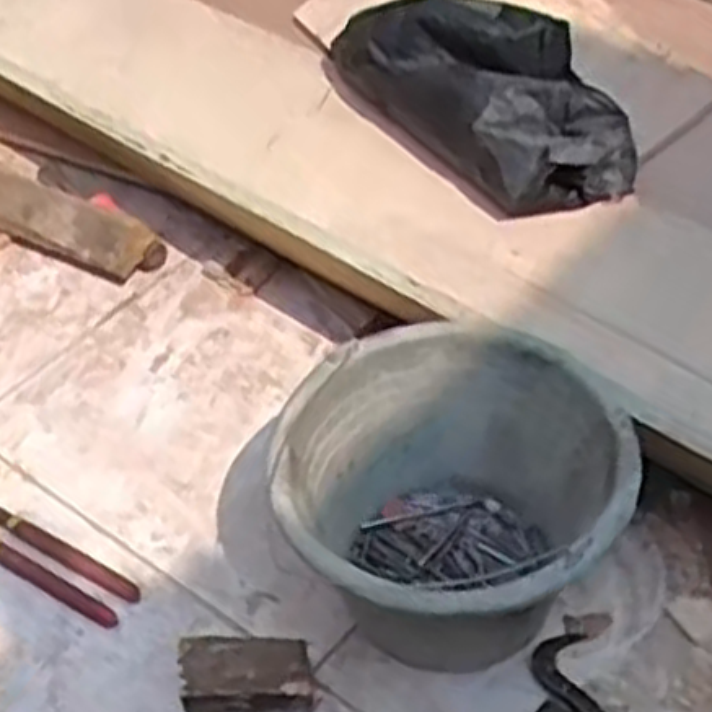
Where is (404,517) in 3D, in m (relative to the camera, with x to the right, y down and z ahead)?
(0.039, 0.127, 0.911)

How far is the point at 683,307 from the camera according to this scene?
0.98m

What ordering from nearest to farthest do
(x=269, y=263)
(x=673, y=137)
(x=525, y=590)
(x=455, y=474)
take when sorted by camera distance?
1. (x=525, y=590)
2. (x=455, y=474)
3. (x=673, y=137)
4. (x=269, y=263)

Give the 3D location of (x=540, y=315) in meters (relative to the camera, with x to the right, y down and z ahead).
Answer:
(0.164, -0.036, 1.035)

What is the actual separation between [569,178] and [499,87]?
0.11 meters

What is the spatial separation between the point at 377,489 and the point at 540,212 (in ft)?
0.93

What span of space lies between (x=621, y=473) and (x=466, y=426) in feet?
0.49

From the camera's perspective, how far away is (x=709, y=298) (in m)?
0.98

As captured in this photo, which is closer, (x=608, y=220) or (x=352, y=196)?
(x=608, y=220)

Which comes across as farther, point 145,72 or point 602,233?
point 145,72

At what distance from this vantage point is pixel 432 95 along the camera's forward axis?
3.598 feet

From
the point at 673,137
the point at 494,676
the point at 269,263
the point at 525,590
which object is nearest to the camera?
the point at 525,590

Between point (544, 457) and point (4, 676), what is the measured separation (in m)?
0.43

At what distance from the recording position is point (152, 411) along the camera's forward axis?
1.03m

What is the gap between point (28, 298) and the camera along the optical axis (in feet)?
3.74

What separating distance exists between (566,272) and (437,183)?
14.7cm

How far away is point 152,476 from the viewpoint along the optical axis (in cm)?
96.6

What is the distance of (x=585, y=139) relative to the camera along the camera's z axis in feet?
3.37

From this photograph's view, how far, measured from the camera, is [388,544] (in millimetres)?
895

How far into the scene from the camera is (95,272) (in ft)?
3.75

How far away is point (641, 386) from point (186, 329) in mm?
419

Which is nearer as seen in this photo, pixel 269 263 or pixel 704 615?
pixel 704 615

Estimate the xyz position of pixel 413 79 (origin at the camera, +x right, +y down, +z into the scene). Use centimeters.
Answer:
(5.4, -25.7, 110.7)
